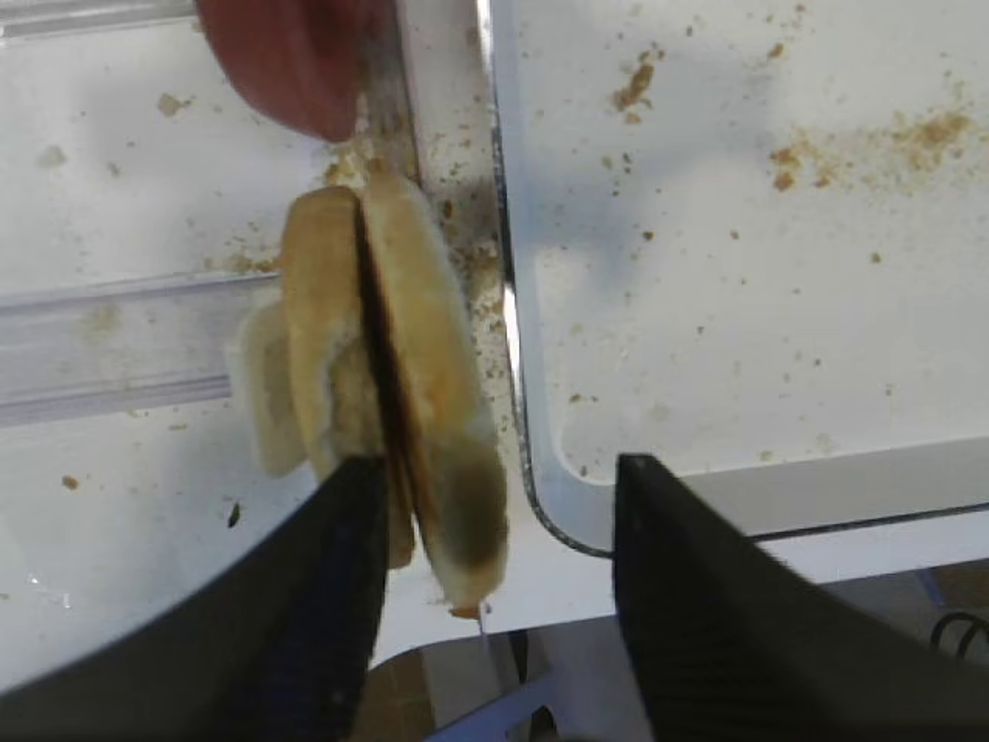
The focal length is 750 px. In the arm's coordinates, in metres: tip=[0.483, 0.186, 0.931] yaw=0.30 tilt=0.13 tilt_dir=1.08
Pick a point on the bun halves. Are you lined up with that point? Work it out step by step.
Bun halves: pixel (431, 364)
Where the gripper would land: (498, 491)
Offset right in the picture ~ -0.010 m
Offset up in the picture ~ 0.021 m
Picture right, in the arm's axes = (cos(yaw), sin(yaw)) = (cos(0.30), sin(0.30)) = (0.955, 0.296)
Picture up, in the arm's axes = (-sin(yaw), cos(yaw)) = (-0.296, 0.955)
Move = offset right * picture right + offset up * picture up = -0.010 * (0.955, 0.296) + 0.021 * (-0.296, 0.955) = (-0.016, 0.017) m
Target = tip + move = (0.483, 0.186) + (-0.016, 0.017) = (0.467, 0.203) m
Distance to move = sqrt((-0.016)**2 + 0.017**2) = 0.023 m
Lined up (within 0.02 m)? 0.023 >= 0.02, so no
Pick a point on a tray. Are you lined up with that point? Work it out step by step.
Tray: pixel (518, 402)
Where the gripper would land: (498, 491)
Offset right in the picture ~ 0.015 m
Offset up in the picture ~ -0.017 m, ignoring height (the point only appears above the landing spot because of the viewpoint)
Picture right, in the arm's axes = (cos(yaw), sin(yaw)) = (cos(0.30), sin(0.30)) = (0.955, 0.296)
Picture up, in the arm's axes = (-sin(yaw), cos(yaw)) = (-0.296, 0.955)
Move = offset right * picture right + offset up * picture up = 0.015 * (0.955, 0.296) + (-0.017) * (-0.296, 0.955) = (0.019, -0.012) m
Target = tip + move = (0.483, 0.186) + (0.019, -0.012) = (0.502, 0.174) m
Distance to move = sqrt(0.019**2 + (-0.012)**2) = 0.022 m
Lined up (within 0.02 m)? 0.022 >= 0.02, so no
